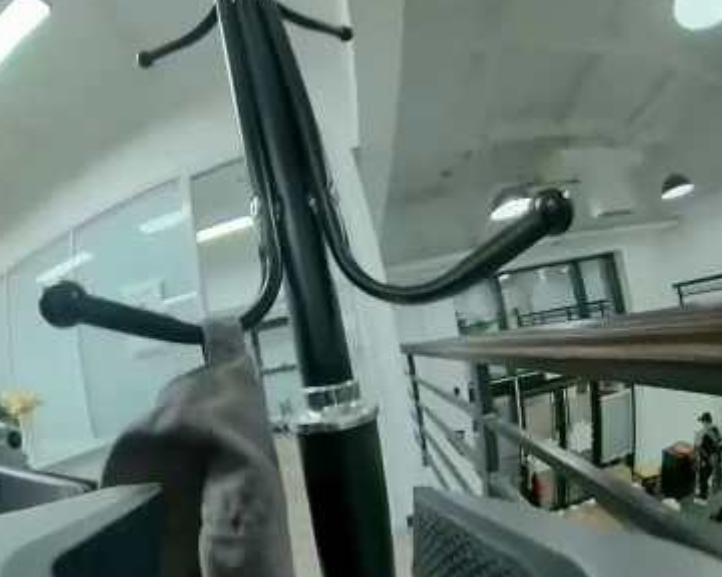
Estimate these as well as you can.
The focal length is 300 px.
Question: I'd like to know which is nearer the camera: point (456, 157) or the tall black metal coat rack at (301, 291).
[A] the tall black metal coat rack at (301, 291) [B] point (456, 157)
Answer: A

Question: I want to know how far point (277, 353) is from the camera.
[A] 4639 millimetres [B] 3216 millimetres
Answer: A

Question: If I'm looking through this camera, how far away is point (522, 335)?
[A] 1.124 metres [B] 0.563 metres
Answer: B

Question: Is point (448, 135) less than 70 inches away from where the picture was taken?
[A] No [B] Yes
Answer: A

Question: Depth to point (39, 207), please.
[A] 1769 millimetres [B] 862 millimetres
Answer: A

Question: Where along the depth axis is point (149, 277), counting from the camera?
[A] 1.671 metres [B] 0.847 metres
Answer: A

